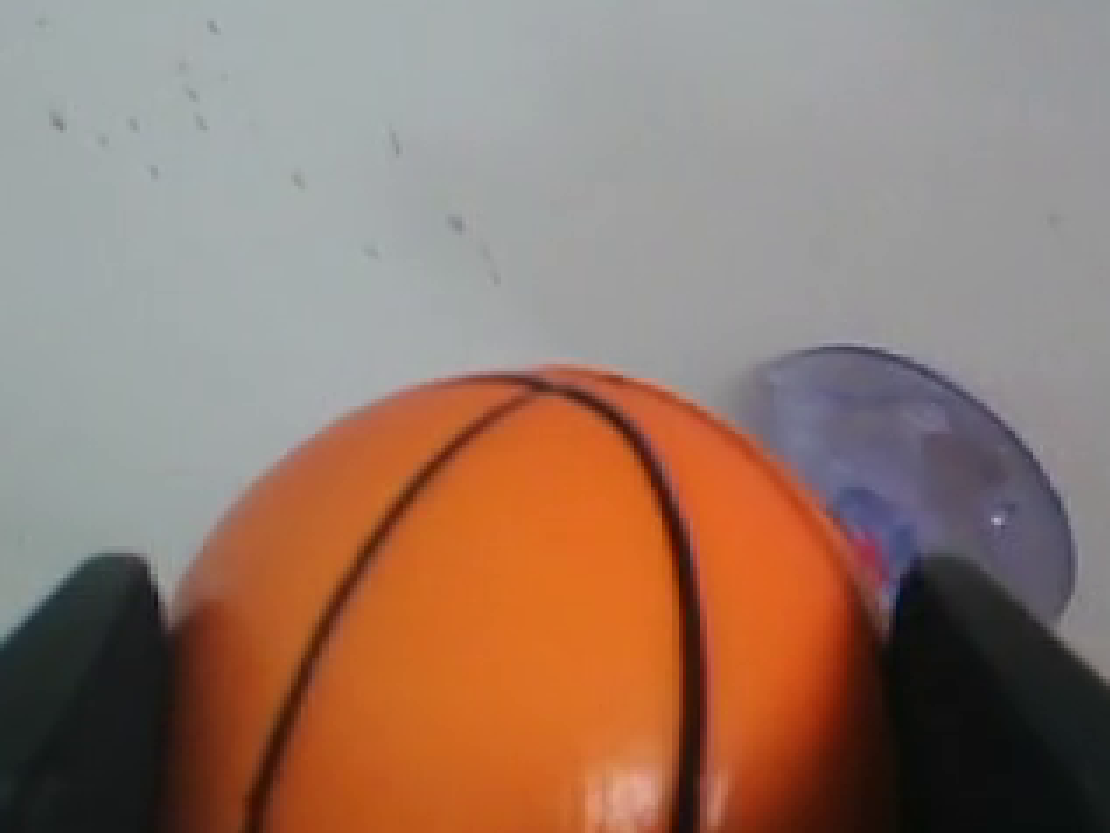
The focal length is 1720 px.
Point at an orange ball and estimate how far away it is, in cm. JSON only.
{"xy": [526, 803], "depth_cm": 9.1}
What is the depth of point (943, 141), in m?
0.172
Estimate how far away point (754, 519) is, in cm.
11.1
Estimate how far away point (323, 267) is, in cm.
25.6
